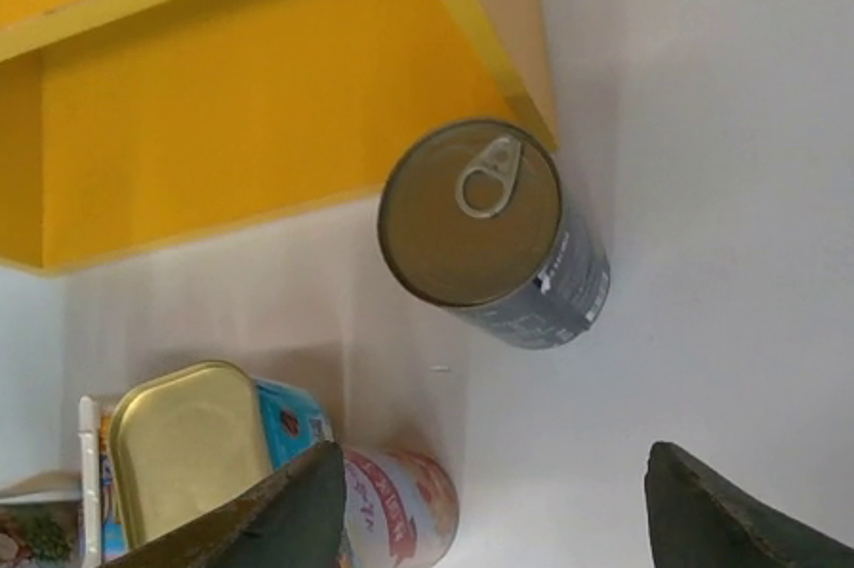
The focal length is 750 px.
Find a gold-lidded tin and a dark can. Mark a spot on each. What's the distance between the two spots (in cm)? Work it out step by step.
Gold-lidded tin: at (187, 443), depth ~ 22.8 cm
Dark can: at (481, 233), depth ~ 27.9 cm
Offset across the image ~ 11.5 cm
Depth offset = 27.9 - 22.8 = 5.1 cm
Distance = sqrt(offset across the image**2 + depth offset**2) = sqrt(11.5**2 + 5.1**2) = 12.6 cm
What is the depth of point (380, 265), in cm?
41.0
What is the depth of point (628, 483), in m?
0.356
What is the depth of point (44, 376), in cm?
47.1
